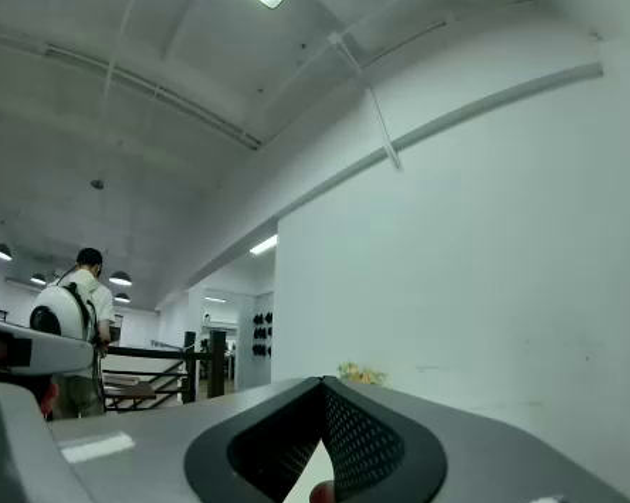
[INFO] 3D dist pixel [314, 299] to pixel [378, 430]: 1.12 meters
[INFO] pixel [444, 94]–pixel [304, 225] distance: 1.13 meters
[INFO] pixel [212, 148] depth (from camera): 2.60 meters
